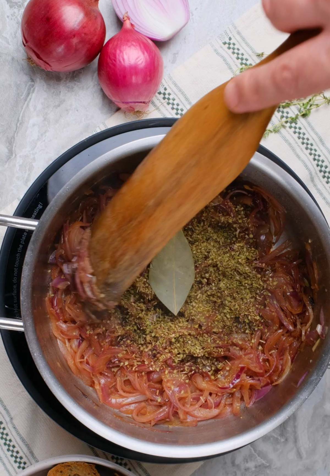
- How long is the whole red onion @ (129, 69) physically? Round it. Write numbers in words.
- Eight centimetres
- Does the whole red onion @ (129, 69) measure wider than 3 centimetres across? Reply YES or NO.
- YES
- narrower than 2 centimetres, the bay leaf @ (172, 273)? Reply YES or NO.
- NO
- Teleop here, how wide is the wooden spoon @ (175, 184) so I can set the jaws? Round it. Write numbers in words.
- Five centimetres
